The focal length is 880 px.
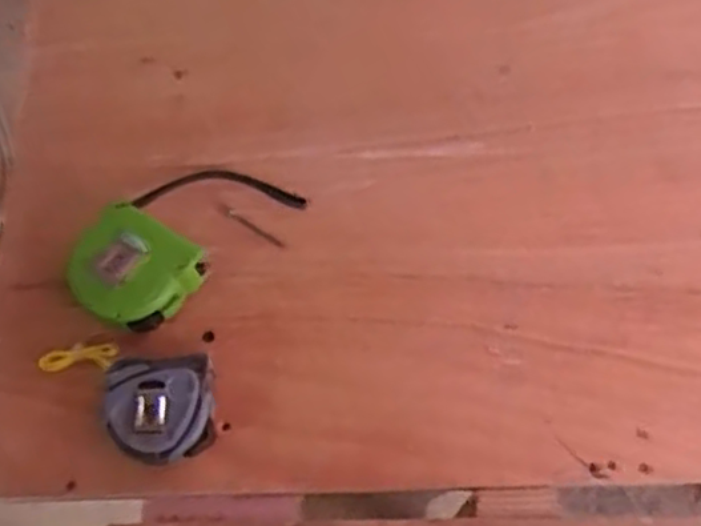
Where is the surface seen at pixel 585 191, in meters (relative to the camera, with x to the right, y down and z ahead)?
(0.164, -0.050, 0.602)

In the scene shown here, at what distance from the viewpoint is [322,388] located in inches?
22.20

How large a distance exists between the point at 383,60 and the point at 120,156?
0.659 ft

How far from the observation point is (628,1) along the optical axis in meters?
0.647

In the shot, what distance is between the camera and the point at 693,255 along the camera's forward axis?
1.938ft

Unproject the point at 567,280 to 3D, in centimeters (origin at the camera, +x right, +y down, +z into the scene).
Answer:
(14.7, 1.1, 58.4)

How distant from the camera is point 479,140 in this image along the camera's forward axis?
61.7 centimetres

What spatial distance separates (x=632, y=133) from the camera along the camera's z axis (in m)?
0.615

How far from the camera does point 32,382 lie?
1.851ft

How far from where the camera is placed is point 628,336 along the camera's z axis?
0.571 metres

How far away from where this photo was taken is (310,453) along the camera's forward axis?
1.807 ft

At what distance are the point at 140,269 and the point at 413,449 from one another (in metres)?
0.204

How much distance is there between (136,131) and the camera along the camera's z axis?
2.055 ft

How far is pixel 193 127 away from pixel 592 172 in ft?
0.928

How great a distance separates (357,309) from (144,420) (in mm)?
152

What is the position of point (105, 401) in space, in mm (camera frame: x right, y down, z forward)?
(-149, 85, 543)

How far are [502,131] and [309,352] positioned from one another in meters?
0.208

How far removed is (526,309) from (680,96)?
20.1 centimetres
